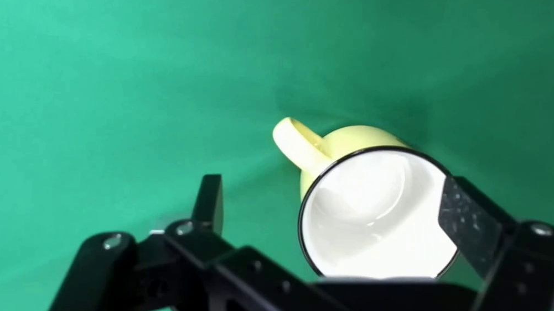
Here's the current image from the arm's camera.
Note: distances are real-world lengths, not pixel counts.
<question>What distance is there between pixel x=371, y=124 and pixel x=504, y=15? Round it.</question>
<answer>11 cm</answer>
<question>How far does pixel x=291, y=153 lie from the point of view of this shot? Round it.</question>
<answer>23 cm</answer>
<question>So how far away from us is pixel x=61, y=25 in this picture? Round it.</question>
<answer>29 cm</answer>
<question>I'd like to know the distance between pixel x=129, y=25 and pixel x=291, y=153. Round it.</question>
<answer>16 cm</answer>
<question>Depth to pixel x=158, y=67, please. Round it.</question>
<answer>29 cm</answer>
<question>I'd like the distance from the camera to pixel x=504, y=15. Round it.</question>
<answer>28 cm</answer>
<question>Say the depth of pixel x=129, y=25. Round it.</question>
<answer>28 cm</answer>
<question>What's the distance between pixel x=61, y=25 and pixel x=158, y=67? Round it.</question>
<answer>8 cm</answer>
